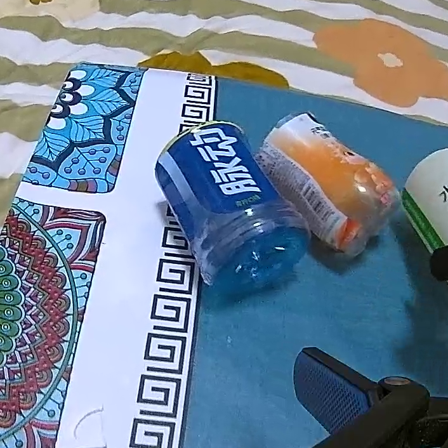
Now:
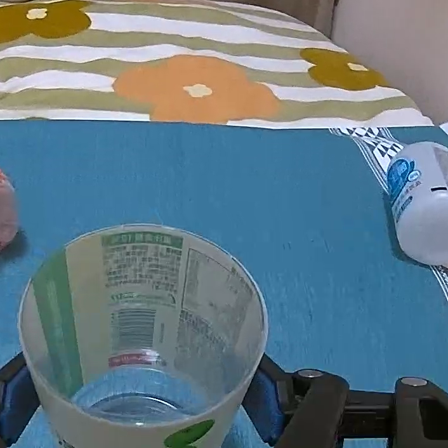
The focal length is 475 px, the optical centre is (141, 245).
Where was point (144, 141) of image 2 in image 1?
[430, 144]
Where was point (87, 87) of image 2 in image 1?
[291, 40]
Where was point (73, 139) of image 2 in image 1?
[378, 131]
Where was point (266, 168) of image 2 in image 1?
out of view
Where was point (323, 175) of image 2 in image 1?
out of view
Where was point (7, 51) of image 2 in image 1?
out of view
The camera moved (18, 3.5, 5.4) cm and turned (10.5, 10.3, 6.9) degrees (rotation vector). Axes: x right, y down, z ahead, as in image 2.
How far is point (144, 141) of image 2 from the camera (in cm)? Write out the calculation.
Same point in image 1: (430, 144)
Lens distortion: too large to triangulate
Depth ~ 36.1 cm
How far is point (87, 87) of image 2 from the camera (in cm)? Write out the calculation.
Same point in image 1: (291, 40)
Lens distortion: too large to triangulate
Depth ~ 79.2 cm
